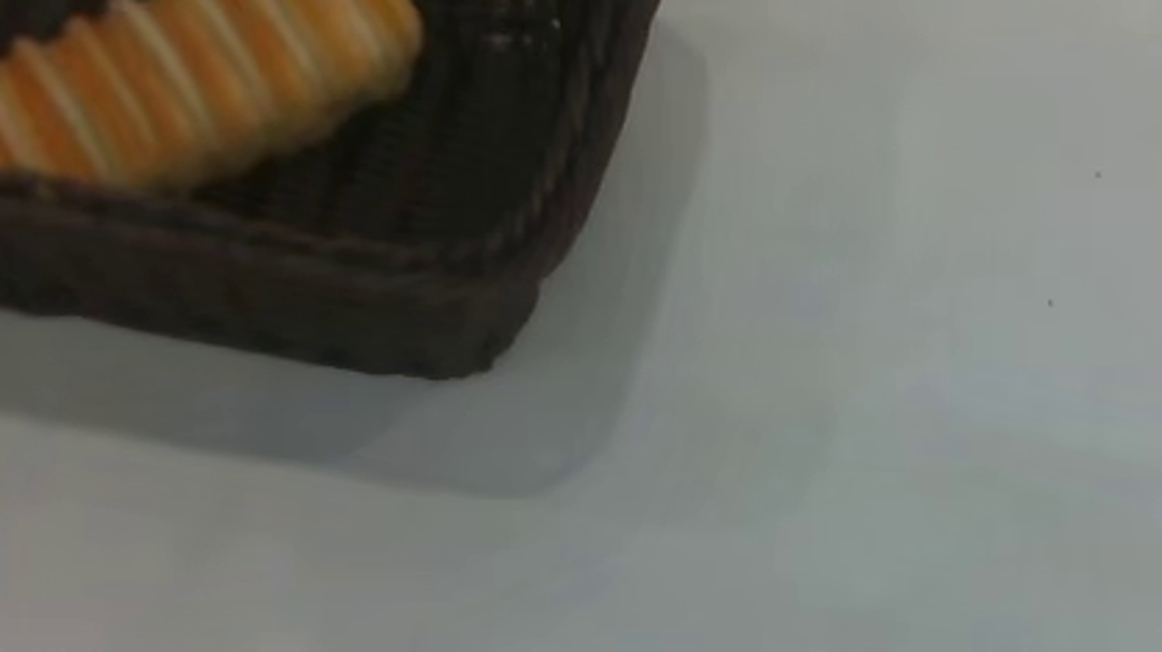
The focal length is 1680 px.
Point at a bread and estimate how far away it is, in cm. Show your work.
Pixel: (187, 84)
Endpoints: (139, 1), (209, 179)
Apparent size = sqrt((209 - 139)**2 + (179 - 1)**2) = 191 px
Actual size ~ 5.4 cm
Depth = focal length * actual size / apparent size = 1680 * 5.4 / 191 = 47.5 cm
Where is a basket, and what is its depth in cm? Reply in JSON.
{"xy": [489, 137], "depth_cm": 53.9}
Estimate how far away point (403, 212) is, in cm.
52.3
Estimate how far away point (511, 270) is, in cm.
41.4
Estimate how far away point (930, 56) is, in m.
0.580
